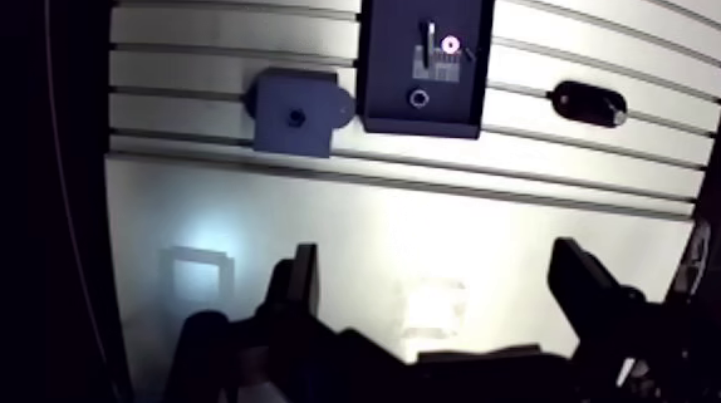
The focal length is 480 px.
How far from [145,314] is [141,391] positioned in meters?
0.15

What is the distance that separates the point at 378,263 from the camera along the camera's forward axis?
0.57 meters

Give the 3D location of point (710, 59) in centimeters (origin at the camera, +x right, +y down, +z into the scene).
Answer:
(47.9, -19.2, 51.0)

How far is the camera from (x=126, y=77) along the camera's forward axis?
19.03 inches

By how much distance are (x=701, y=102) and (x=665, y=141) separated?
82 millimetres

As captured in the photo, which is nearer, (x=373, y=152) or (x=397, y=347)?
(x=373, y=152)

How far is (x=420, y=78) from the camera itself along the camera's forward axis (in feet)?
1.63

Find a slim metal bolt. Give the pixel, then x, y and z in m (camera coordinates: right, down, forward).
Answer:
(431,32), at (0.073, -0.173, 0.468)

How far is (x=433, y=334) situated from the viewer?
0.62 meters

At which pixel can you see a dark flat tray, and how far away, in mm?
[387, 70], 493 mm

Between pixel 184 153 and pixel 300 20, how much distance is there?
0.20m

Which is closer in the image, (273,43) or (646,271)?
(273,43)

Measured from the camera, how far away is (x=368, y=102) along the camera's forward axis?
48.3 cm

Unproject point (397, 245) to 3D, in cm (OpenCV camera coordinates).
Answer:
(4.4, 5.2, 56.6)

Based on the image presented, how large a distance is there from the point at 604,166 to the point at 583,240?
9.9cm

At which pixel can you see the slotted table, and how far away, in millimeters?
(199, 70), 488 millimeters

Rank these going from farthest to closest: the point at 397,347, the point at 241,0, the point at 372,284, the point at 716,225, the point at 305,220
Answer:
the point at 716,225
the point at 397,347
the point at 372,284
the point at 305,220
the point at 241,0

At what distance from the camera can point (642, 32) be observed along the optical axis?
490 mm

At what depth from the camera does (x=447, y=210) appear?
1.809ft

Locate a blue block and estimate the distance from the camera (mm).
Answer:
[295, 113], 453 mm

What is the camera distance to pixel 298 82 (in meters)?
0.43
